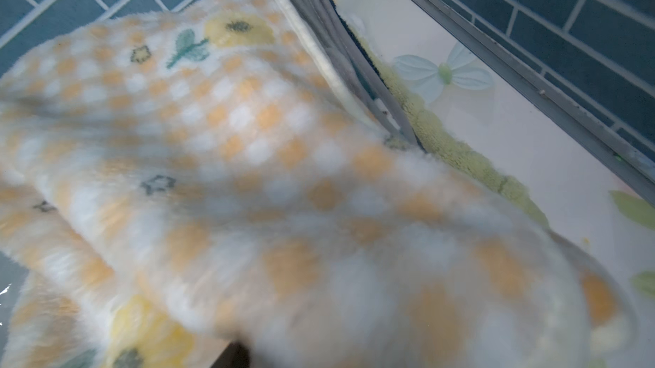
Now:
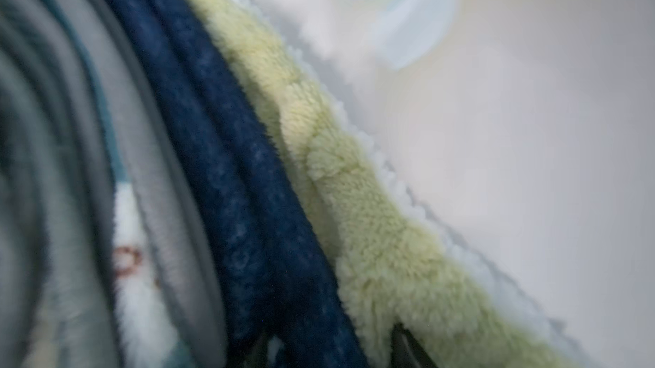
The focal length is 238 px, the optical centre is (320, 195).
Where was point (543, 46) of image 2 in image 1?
[465, 104]
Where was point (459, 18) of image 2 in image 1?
[440, 90]
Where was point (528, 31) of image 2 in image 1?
[461, 99]
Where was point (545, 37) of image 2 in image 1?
[466, 101]
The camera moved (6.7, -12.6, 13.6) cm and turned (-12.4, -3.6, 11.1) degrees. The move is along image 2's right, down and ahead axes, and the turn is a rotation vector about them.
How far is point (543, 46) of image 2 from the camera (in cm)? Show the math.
In image 1: (465, 104)
Lens distortion: small, but non-square pixels can throw off triangulation
Estimated depth: about 8.8 cm
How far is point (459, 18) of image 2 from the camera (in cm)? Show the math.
In image 1: (440, 90)
Lens distortion: small, but non-square pixels can throw off triangulation
Estimated depth: about 10.0 cm
